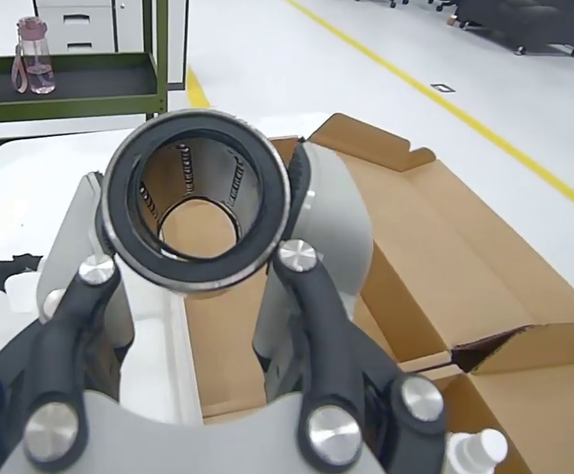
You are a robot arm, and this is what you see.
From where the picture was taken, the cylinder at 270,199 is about 0.11 metres away.
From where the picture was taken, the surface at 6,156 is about 0.50 metres away.
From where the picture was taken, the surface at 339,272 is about 0.11 metres away.
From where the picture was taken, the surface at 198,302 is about 0.41 metres away.
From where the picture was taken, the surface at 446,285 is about 0.42 metres away.
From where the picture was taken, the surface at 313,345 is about 0.08 metres away.
